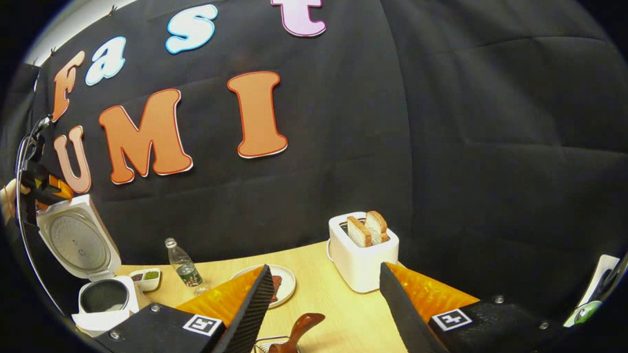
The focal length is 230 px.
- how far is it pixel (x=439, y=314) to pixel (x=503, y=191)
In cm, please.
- ~66.3cm
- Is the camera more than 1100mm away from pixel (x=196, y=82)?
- No
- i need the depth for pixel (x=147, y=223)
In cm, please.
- It's about 64.4cm away.
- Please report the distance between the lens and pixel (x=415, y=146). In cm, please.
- Approximately 77.7cm.
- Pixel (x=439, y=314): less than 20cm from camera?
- Yes
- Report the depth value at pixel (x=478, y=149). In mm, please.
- Roughly 542mm.
